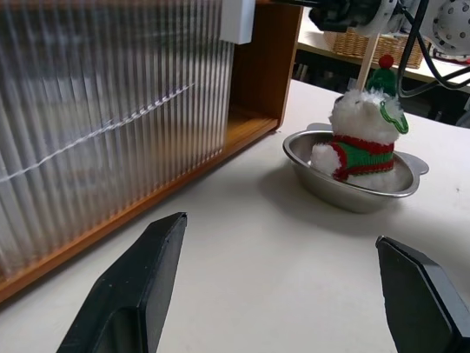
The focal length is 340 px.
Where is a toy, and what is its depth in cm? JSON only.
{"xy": [368, 122], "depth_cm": 33.8}
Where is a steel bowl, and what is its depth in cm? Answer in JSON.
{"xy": [351, 197], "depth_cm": 33.9}
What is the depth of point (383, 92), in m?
0.340
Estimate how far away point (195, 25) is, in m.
0.262
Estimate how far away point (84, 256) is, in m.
0.259
